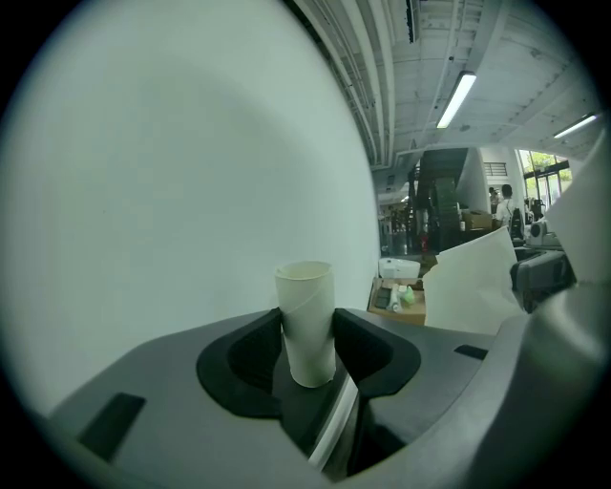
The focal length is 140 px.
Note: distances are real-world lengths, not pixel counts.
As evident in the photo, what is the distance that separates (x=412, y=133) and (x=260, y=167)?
11.294ft

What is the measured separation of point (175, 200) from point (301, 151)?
0.24 m

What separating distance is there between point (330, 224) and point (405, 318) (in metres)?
0.79

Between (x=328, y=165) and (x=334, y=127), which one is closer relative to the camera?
(x=328, y=165)

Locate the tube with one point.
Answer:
(306, 321)

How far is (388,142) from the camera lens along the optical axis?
6.816 ft

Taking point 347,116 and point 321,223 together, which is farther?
point 347,116

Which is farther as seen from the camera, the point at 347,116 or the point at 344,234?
the point at 347,116

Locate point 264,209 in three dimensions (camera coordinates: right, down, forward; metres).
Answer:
(-0.050, -0.042, 0.170)

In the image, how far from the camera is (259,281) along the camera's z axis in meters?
0.16

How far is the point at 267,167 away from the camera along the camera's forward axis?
17.5cm

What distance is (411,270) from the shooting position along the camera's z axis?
1470mm

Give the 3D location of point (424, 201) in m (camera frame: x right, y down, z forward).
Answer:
(3.474, -1.228, 3.449)

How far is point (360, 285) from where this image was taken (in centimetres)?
72.9

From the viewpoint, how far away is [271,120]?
0.589 ft

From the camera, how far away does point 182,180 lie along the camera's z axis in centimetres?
8.7

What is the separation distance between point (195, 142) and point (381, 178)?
17.826ft

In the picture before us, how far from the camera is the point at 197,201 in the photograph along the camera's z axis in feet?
0.33
